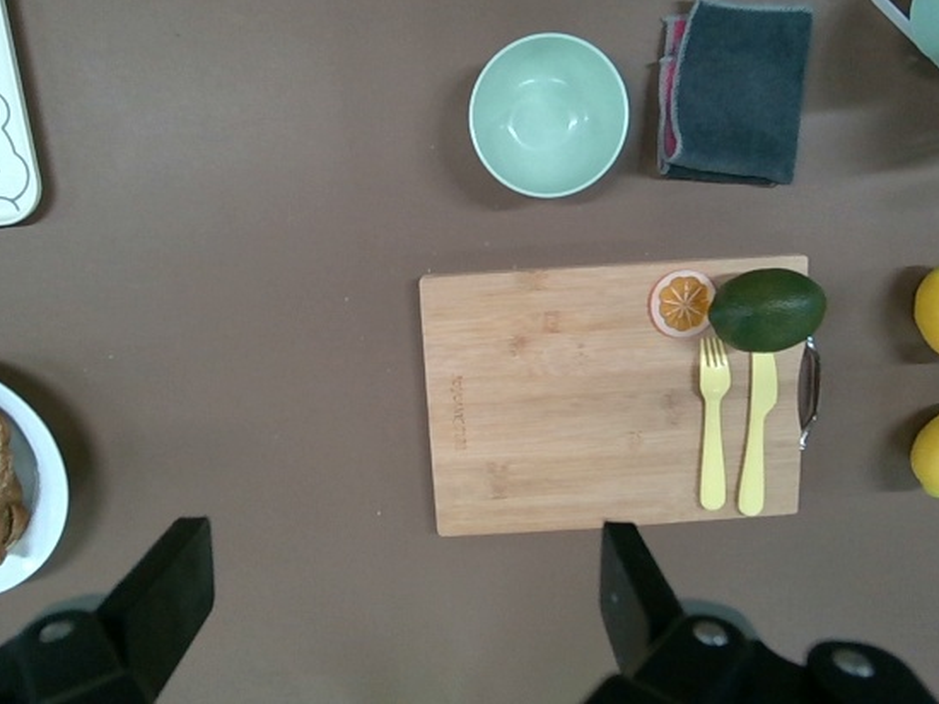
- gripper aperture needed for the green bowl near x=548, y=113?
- Approximately 11.9 cm.
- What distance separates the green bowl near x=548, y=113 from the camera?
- About 53.2 cm.
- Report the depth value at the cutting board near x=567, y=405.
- Depth: 57.7 cm.
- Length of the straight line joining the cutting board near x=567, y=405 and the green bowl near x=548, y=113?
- About 24.8 cm, straight-line.
